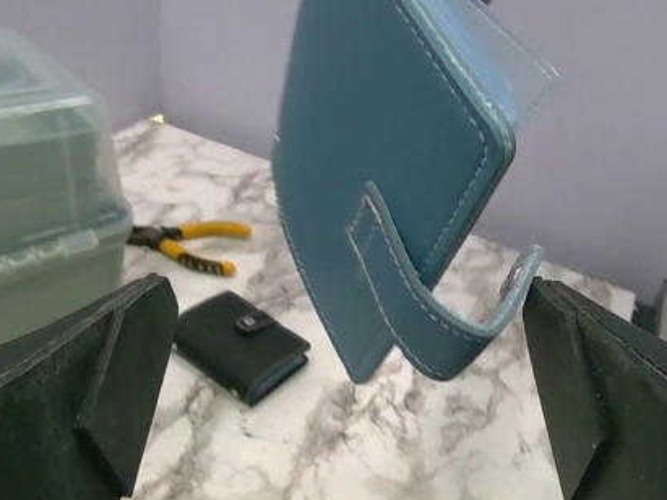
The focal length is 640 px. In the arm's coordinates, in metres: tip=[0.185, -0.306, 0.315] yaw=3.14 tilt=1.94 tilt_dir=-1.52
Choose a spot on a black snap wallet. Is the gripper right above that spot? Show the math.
Black snap wallet: pixel (226, 336)
Spot straight below the gripper: (348, 296)
Offset right in the image: about -0.084 m
Offset up in the image: about 0.298 m, after correcting for the viewing angle (in raw pixels, the point is below the landing spot)
Image right, in the arm's axes = (cos(yaw), sin(yaw)) = (cos(3.14), sin(3.14)) = (-1.000, 0.002)
Image up, in the arm's axes = (-sin(yaw), cos(yaw)) = (-0.002, -1.000)
Move = offset right * image right + offset up * image up = -0.084 * (-1.000, 0.002) + 0.298 * (-0.002, -1.000) = (0.083, -0.298) m
Target = tip + move = (0.185, -0.306) + (0.083, -0.298) = (0.268, -0.604) m
Length of the move = sqrt(0.083^2 + (-0.298)^2) = 0.309 m
Lined up (within 0.02 m)? 0.309 >= 0.02, so no
